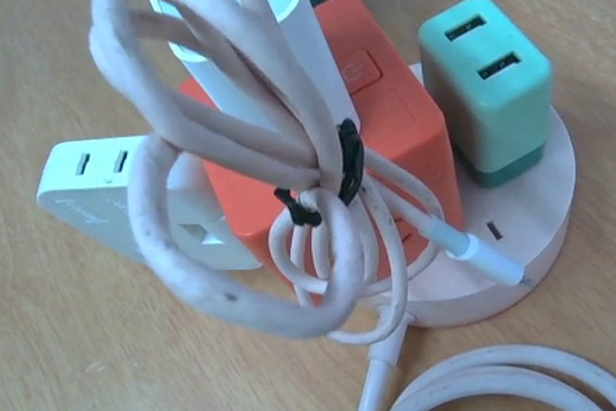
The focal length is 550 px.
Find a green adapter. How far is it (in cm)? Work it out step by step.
Location: (486, 74)
Endpoints: (452, 5), (532, 165)
Span in pixels = √((532 - 452)² + (165 - 5)²) = 179 px
Real span ≈ 5.5 cm
Distance from the camera = focal length × real span / span in pixels = 550 × 5.5 / 179 = 16.9 cm
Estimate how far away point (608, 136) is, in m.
0.221
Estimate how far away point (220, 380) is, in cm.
21.1
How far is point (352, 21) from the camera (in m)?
0.152
